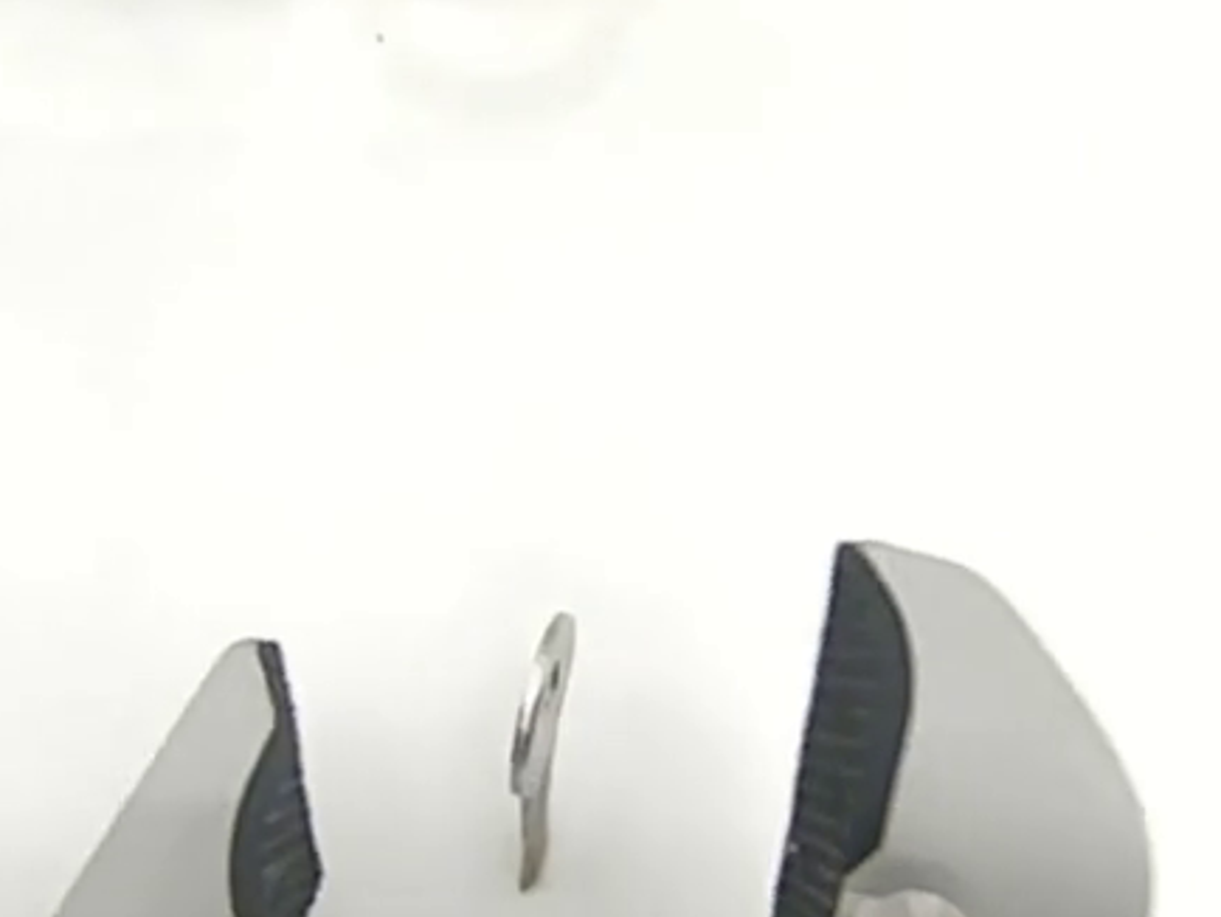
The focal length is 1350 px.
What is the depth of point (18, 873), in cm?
14.6
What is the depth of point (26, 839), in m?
0.147
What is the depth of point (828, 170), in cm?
17.9
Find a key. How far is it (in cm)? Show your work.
Pixel: (541, 746)
Edges: (517, 890), (554, 614)
Apparent size = sqrt((554 - 517)^2 + (890 - 614)^2) = 278 px
True size: about 3.2 cm
Distance = focal length * true size / apparent size = 1350 * 3.2 / 278 = 15.5 cm
